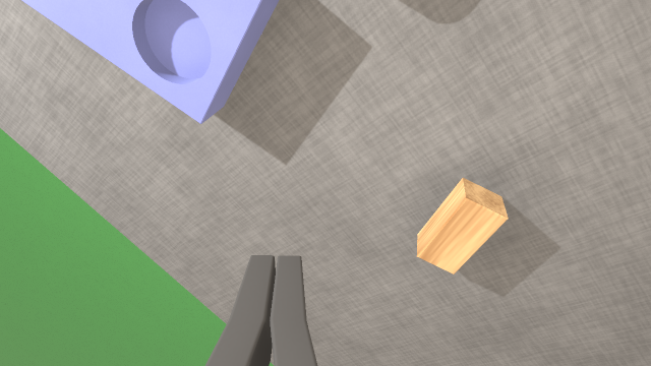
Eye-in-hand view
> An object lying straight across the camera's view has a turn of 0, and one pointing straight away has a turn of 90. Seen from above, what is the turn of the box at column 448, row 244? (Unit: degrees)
67°.
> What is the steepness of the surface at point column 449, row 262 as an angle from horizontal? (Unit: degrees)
0°.
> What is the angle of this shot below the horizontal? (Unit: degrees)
55°.
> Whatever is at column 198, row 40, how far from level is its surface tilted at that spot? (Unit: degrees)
0°.
